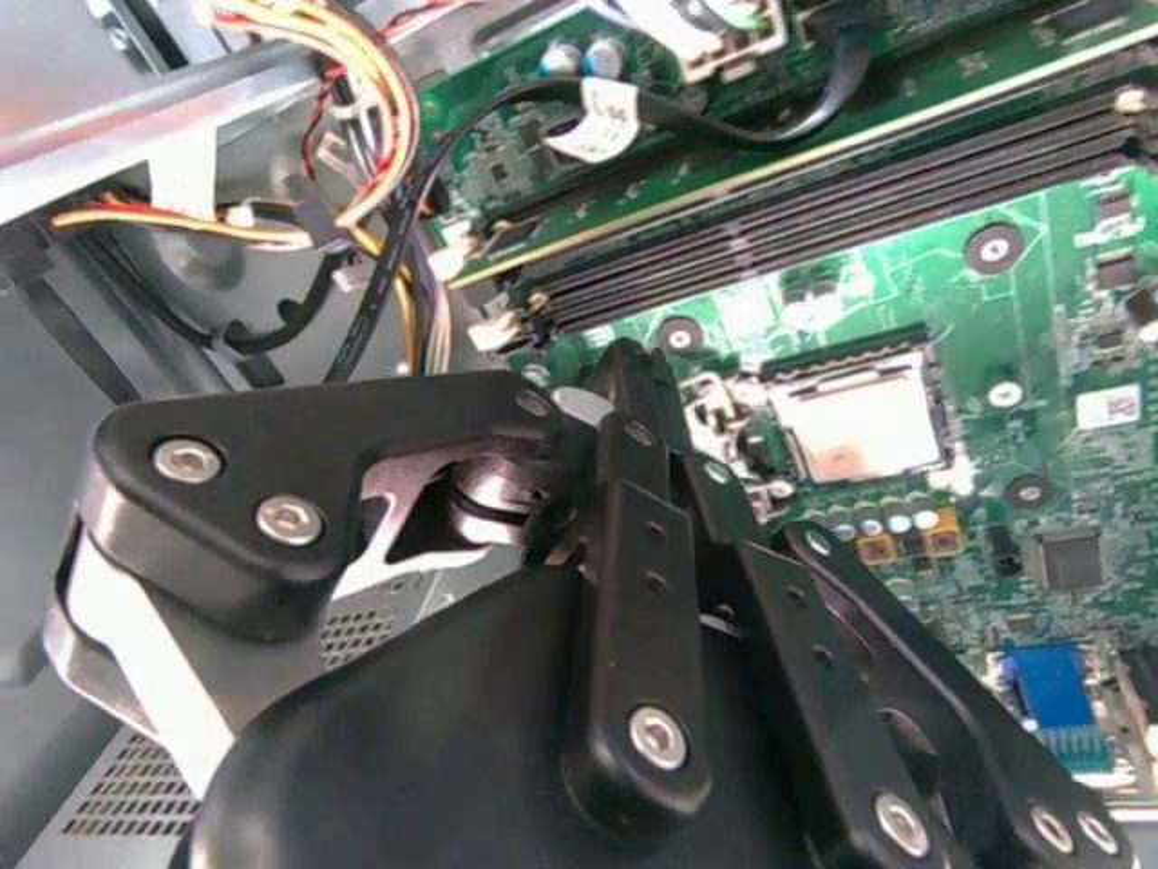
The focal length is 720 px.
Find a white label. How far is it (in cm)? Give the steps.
Pixel: (605, 134)
Edges: (578, 158), (624, 84)
Apparent size = √((624 − 578)² + (158 − 84)²) = 87 px
Actual size ≈ 1.8 cm
Depth = focal length × actual size ÷ apparent size = 720 × 1.8 ÷ 87 = 14.9 cm
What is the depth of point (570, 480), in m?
0.113
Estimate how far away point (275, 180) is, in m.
0.200
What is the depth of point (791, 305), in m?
0.172
